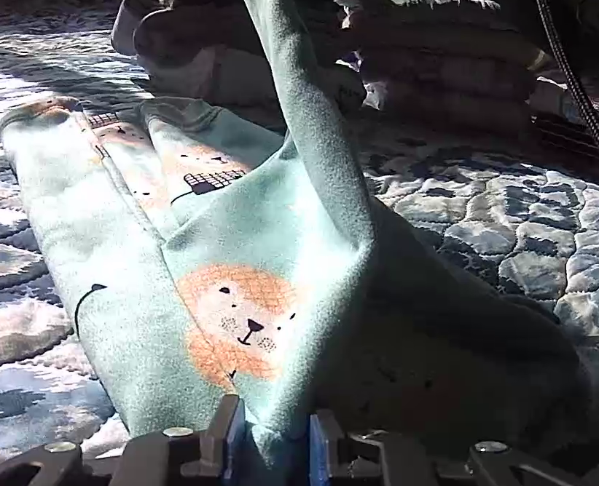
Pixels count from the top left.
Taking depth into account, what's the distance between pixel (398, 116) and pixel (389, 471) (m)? The distance is about 0.572 metres.
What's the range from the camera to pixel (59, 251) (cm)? Depth: 22.7 centimetres.
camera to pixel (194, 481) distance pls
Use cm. It's 9.2 centimetres away.
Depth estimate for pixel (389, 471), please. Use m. The camera is 0.086 metres from pixel (389, 471).
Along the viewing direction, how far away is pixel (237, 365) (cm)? Approximately 15.8 centimetres.
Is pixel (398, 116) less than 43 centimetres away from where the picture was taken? No
